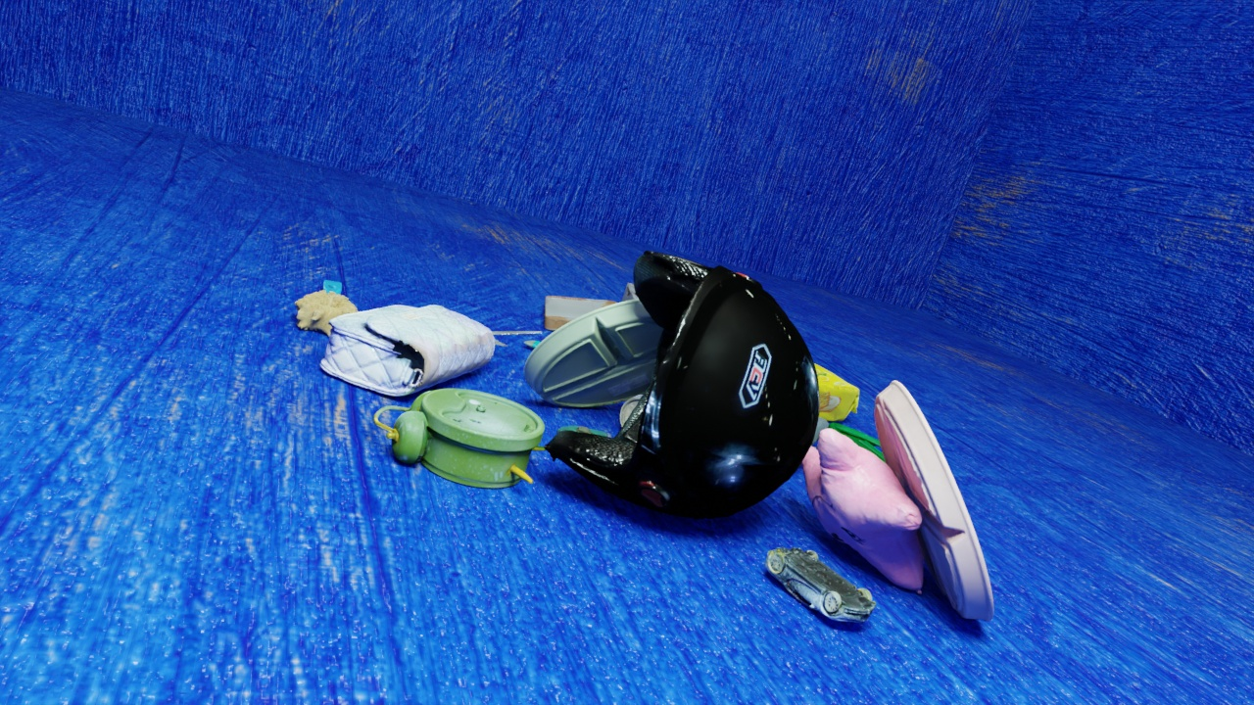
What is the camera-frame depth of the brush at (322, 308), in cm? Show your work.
Edge pixels: (298, 327), (345, 296)
Real size across the line of sight: about 7.6 cm
Apparent size = sqrt((345 - 298)^2 + (327 - 296)^2) = 56 px
Focal length: about 900 px
Distance = focal length * real size / apparent size = 900 * 7.6 / 56 = 122.1 cm
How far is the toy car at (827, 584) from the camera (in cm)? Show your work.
Edge pixels: (769, 551), (867, 619)
Real size across the line of sight: about 10.2 cm
Apparent size = sqrt((867 - 769)^2 + (619 - 551)^2) = 119 px
Distance = focal length * real size / apparent size = 900 * 10.2 / 119 = 77.1 cm
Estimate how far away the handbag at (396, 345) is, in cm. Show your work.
Edge pixels: (325, 348), (493, 352)
Real size across the line of sight: about 19.3 cm
Apparent size = sqrt((493 - 325)^2 + (352 - 348)^2) = 168 px
Distance = focal length * real size / apparent size = 900 * 19.3 / 168 = 103.4 cm
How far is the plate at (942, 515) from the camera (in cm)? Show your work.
Edge pixels: (886, 387), (984, 620)
Real size across the line of sight: about 23.5 cm
Apparent size = sqrt((984 - 886)^2 + (620 - 387)^2) = 253 px
Distance = focal length * real size / apparent size = 900 * 23.5 / 253 = 83.6 cm
